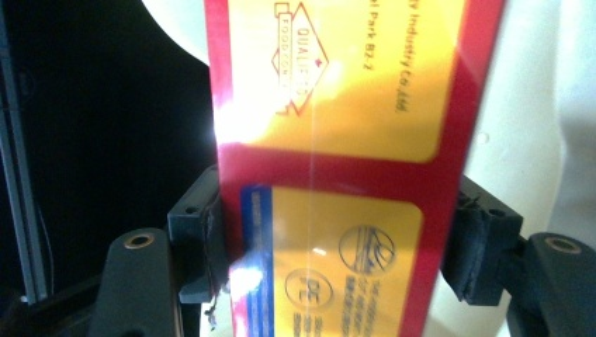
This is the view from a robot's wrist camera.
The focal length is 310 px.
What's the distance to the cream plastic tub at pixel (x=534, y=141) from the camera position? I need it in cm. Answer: 18 cm
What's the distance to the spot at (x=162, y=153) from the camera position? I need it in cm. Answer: 87 cm
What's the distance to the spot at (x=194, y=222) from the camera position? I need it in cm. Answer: 7 cm
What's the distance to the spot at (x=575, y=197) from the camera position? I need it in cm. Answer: 17 cm
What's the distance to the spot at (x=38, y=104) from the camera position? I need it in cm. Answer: 66 cm
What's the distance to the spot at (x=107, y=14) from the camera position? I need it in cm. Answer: 73 cm
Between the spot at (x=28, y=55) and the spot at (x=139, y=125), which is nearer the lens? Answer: the spot at (x=28, y=55)
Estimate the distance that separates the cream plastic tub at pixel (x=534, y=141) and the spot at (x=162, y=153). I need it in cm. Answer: 87 cm
